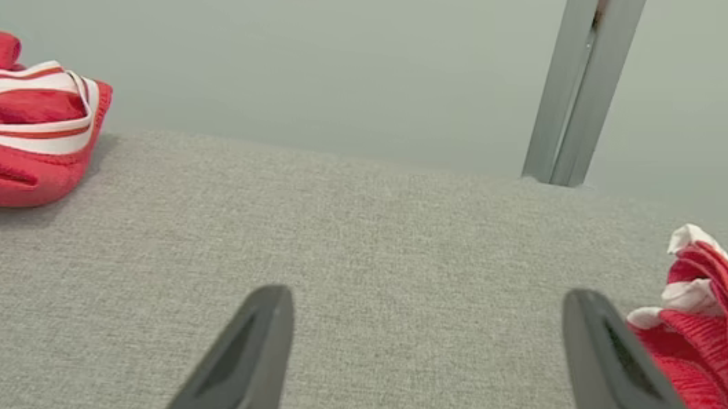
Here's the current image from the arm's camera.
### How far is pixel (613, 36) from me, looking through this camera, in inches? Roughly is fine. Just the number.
27

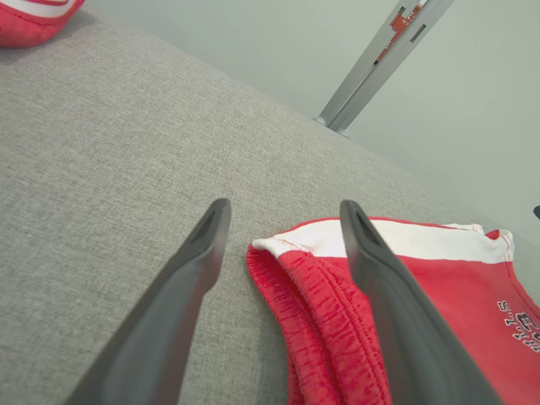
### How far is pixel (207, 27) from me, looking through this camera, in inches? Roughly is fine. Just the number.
21

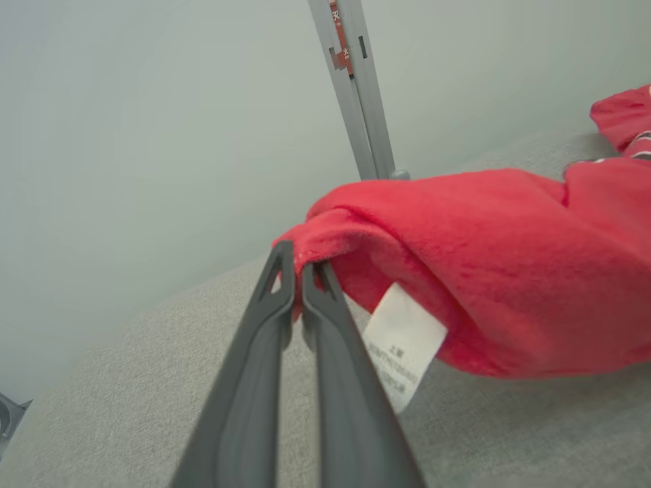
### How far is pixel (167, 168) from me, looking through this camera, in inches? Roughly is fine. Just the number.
22

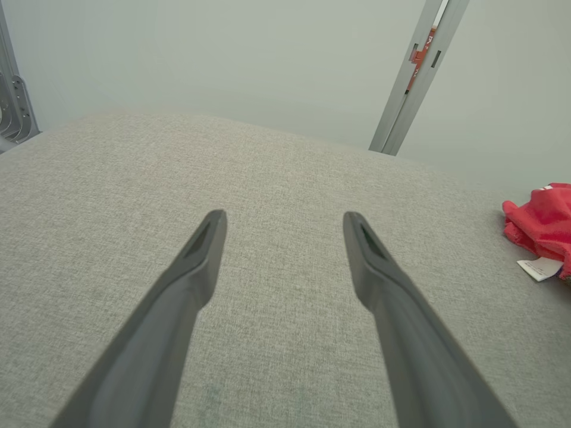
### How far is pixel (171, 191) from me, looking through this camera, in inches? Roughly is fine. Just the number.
11

